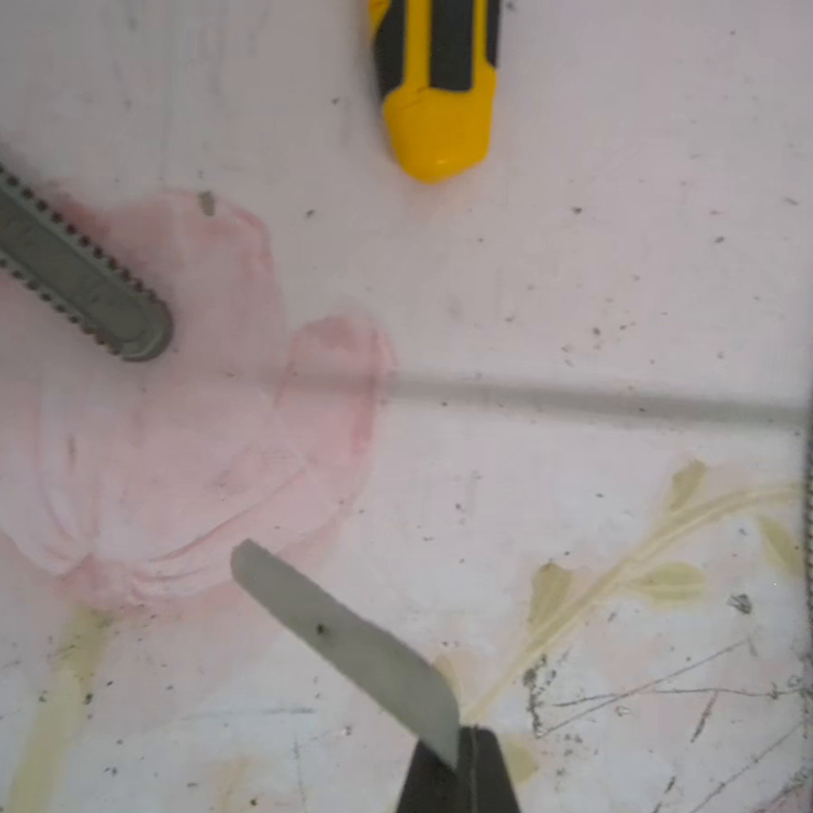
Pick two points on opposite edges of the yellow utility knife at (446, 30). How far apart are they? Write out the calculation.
True size ≈ 3.3 cm
Edges: (373, 26), (497, 34)
Apparent size = √((497 - 373)² + (34 - 26)²) = 124 px
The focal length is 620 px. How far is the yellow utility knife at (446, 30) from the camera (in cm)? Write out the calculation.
Depth = focal length × true size / apparent size = 620 × 3.3 / 124 = 16.5 cm
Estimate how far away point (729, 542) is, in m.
0.210
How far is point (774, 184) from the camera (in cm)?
20.5
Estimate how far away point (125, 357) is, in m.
0.158
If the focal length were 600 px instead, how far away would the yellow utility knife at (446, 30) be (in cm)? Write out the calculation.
Depth = focal length × true size / apparent size = 600 × 3.3 / 124 = 16.0 cm
